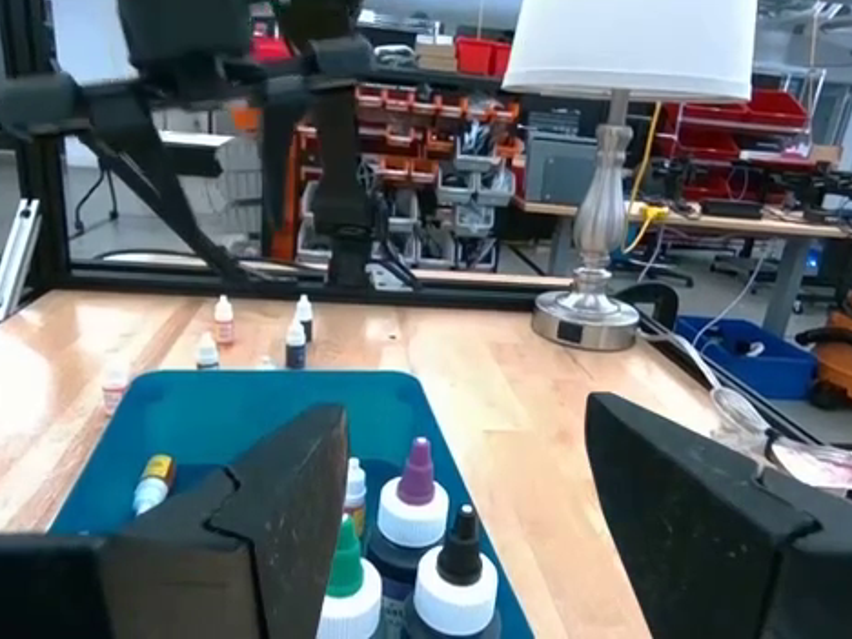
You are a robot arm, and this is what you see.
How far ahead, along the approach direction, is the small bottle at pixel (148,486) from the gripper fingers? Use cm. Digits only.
19.5
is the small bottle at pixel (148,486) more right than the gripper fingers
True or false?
false
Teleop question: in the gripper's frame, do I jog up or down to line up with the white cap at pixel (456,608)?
down
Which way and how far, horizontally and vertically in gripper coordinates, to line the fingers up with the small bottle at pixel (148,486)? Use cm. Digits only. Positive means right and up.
(-16.7, -16.4)
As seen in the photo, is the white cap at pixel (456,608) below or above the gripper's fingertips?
below
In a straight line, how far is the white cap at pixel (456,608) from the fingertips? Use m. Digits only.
0.111
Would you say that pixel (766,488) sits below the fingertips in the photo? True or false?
true
